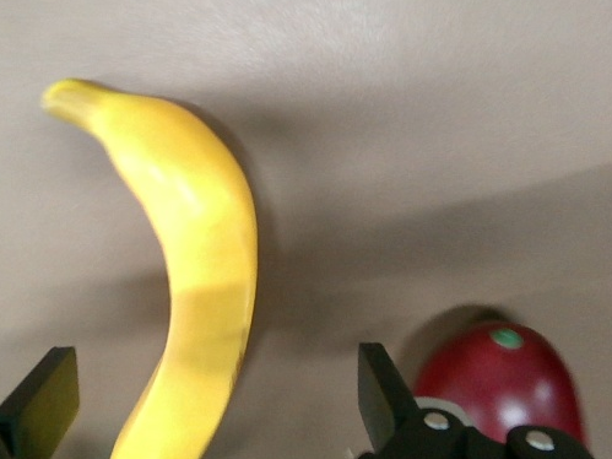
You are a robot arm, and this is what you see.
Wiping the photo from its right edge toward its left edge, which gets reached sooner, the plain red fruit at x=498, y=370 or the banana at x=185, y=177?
the plain red fruit
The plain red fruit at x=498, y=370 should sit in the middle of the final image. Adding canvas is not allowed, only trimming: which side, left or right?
left
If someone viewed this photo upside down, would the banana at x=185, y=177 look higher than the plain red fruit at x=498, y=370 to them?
no
